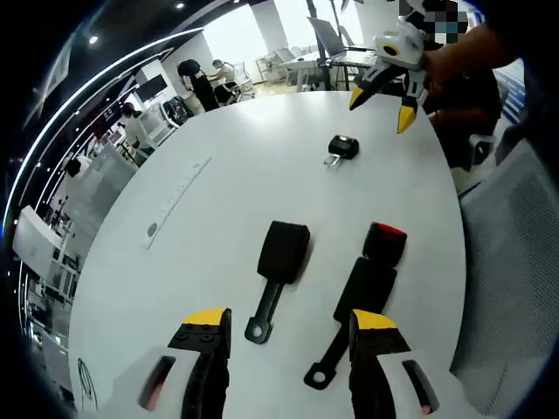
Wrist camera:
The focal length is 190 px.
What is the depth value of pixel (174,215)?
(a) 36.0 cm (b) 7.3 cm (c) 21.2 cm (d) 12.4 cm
(a)
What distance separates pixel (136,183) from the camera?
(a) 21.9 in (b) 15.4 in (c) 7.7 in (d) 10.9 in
(a)
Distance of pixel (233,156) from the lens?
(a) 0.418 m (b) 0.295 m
(a)
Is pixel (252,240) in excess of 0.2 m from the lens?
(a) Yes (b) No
(a)
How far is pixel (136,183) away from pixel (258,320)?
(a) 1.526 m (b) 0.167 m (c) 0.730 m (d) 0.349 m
(c)
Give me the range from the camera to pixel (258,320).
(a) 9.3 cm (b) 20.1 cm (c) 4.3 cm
(b)
